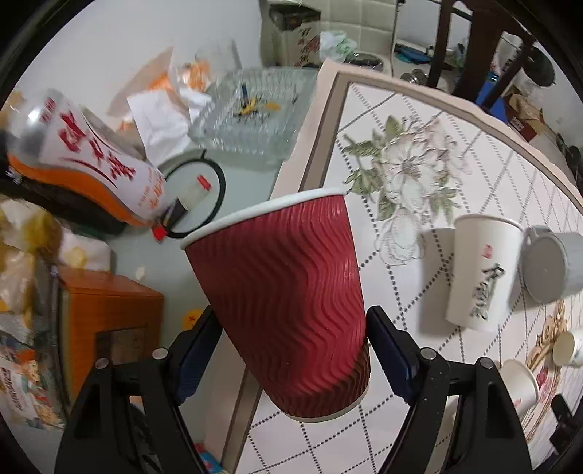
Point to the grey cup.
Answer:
(554,266)

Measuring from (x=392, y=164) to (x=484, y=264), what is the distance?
13.2 cm

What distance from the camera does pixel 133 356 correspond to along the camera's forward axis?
15.5 cm

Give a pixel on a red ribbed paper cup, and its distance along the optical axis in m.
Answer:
(281,288), 0.076 m

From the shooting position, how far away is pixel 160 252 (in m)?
0.217

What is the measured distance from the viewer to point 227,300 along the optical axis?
8.1cm

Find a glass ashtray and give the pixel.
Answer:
(251, 113)

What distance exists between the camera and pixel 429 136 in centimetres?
20.2

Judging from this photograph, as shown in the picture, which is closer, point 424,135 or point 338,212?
point 338,212

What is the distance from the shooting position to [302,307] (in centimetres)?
7.8

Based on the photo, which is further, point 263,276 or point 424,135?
point 424,135

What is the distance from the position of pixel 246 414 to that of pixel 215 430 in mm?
50

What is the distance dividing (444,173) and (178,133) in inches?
12.16

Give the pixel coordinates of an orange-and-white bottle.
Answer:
(91, 171)

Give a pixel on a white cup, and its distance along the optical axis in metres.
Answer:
(481, 270), 0.123 metres

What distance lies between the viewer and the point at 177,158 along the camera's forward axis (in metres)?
0.238

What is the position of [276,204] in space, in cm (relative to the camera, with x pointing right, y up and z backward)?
(-0.6, 1.4, -7.3)

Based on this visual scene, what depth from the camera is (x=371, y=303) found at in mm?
180

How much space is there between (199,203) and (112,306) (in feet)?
0.452

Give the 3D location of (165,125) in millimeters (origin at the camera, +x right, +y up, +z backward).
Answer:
(-151, 144, -204)

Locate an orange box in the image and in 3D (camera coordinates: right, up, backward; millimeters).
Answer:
(109, 321), at (-149, -60, -128)

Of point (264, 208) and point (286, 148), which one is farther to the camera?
point (286, 148)

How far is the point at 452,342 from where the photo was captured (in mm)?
161
